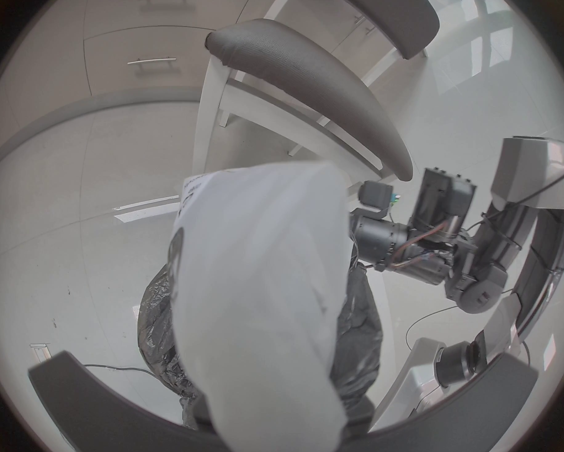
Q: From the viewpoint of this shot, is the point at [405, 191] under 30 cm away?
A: no
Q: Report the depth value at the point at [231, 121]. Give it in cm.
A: 59.7
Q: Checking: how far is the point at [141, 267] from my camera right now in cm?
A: 32.7
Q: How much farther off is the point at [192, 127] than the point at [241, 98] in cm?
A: 33.9
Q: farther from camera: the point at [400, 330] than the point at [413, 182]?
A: yes
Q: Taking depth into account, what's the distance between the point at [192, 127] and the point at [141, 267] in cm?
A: 51.3
